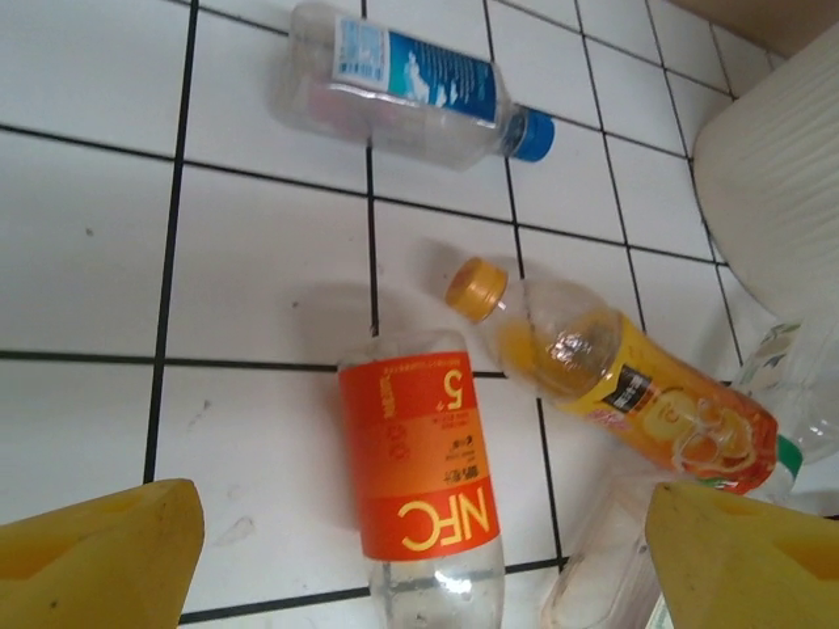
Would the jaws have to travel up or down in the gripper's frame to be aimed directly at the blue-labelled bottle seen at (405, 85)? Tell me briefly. The gripper should go up.
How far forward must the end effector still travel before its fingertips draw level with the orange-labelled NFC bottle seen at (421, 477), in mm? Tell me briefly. The orange-labelled NFC bottle seen at (421, 477) is 78 millimetres ahead.
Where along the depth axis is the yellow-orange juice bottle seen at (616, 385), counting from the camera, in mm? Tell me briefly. Estimated at 254 millimetres.
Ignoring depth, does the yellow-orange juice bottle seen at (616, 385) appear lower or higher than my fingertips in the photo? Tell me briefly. In the photo, the yellow-orange juice bottle seen at (616, 385) appears higher than the fingertips.
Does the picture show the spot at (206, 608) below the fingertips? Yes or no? Yes.
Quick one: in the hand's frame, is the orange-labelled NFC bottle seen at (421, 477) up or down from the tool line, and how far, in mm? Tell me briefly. You'd move 68 millimetres down.
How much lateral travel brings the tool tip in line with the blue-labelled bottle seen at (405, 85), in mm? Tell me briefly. That's 8 millimetres to the left.
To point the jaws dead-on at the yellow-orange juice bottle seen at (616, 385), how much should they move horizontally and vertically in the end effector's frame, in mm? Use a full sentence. Move the gripper 96 millimetres to the right and 71 millimetres down.
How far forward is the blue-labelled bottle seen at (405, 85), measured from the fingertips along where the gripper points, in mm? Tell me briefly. Close to 216 millimetres.
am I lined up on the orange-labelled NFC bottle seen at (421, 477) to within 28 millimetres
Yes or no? No.
